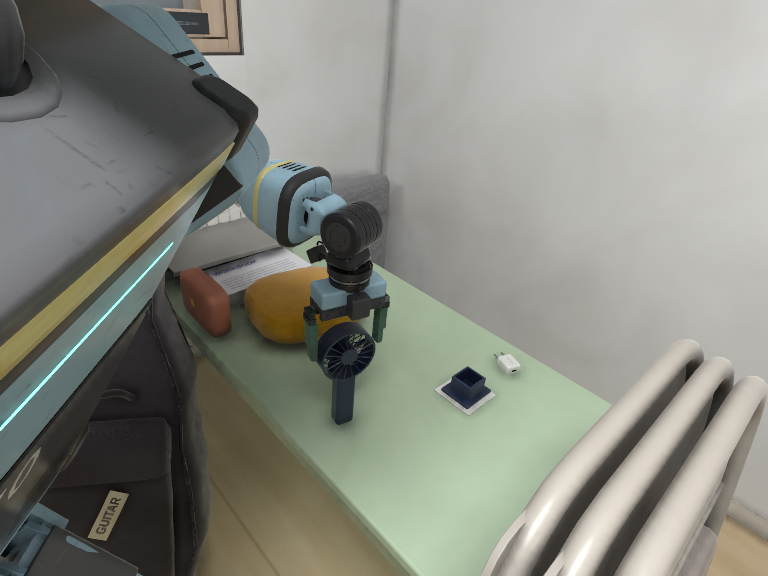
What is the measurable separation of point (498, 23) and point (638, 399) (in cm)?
141.3

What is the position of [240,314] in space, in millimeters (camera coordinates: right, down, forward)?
(-345, 64, 1153)

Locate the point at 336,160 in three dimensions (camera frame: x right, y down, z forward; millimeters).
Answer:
(-186, -500, 1881)

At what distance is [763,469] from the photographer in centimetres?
132.0

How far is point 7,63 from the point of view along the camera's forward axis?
182 mm

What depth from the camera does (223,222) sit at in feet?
4.63

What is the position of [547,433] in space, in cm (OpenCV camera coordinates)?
(31.0, 27.6, 91.0)

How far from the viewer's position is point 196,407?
3.541ft

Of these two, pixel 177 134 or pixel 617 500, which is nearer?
pixel 177 134

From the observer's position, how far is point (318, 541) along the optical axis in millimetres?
1256

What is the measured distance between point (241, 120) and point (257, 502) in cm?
126.9

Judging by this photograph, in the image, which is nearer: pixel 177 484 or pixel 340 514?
pixel 177 484

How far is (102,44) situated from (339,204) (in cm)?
43.8

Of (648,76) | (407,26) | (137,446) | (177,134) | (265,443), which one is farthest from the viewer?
(407,26)

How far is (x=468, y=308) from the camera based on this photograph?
1.94 meters

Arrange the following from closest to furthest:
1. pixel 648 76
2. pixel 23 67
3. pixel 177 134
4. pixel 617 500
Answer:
pixel 23 67 → pixel 177 134 → pixel 617 500 → pixel 648 76

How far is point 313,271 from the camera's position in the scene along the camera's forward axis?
1.19 m

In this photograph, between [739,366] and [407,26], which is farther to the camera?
[407,26]

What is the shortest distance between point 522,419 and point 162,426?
70.5 centimetres

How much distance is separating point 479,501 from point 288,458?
33.29 inches

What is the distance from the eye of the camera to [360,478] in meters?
0.79

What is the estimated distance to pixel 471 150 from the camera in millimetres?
1699

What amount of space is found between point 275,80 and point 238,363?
100.4 cm
